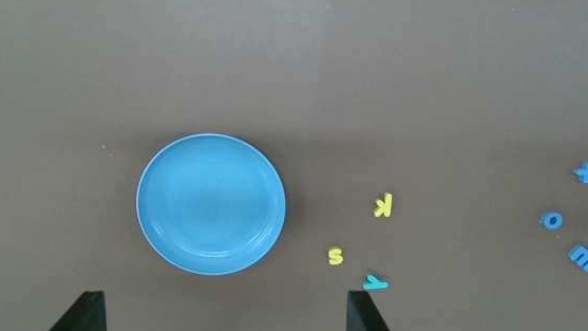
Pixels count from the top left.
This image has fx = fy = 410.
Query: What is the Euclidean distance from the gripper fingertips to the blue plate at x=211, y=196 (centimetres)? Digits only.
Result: 39.9
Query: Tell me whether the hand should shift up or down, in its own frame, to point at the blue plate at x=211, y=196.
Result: down
